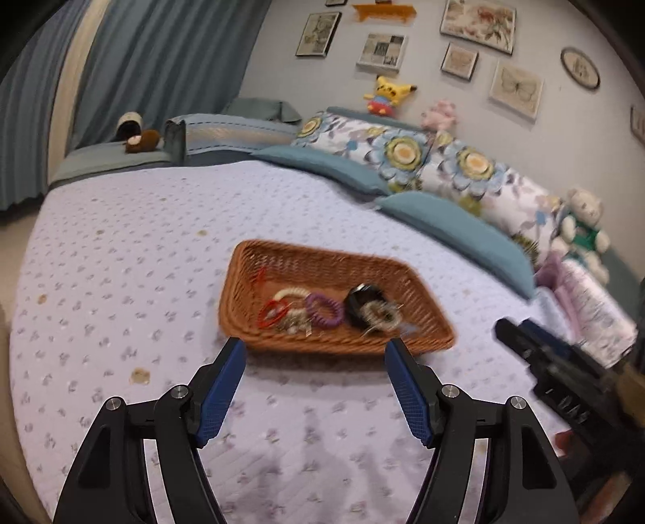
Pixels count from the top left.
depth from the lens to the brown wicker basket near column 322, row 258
15.0 in

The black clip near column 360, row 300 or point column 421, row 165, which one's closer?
the black clip near column 360, row 300

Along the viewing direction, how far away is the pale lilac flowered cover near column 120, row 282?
10.7 in

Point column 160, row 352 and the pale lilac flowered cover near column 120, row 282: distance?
5.7 in

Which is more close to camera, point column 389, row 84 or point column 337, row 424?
point column 337, row 424

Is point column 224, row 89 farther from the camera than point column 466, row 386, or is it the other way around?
point column 224, row 89

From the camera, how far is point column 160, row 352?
8.6 in

